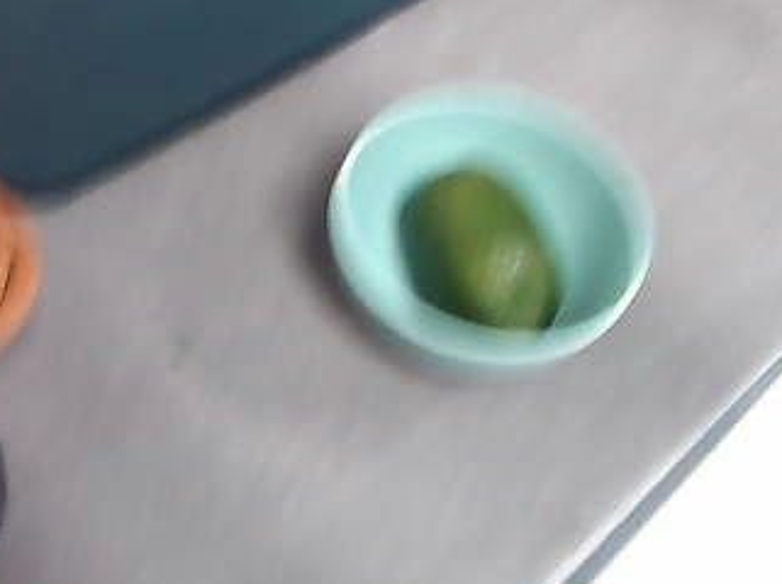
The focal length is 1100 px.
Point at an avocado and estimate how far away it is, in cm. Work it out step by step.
Position in the image: (486, 251)
Edges: (411, 267), (547, 240)
Apparent size = √((547 - 411)² + (267 - 240)²) = 139 px
True size ≈ 5.6 cm
Depth = focal length · true size / apparent size = 1100 · 5.6 / 139 = 44.3 cm
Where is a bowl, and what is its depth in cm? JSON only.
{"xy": [600, 198], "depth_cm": 45.1}
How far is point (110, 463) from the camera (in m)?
0.39
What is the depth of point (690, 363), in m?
0.46
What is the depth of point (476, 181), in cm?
45.2
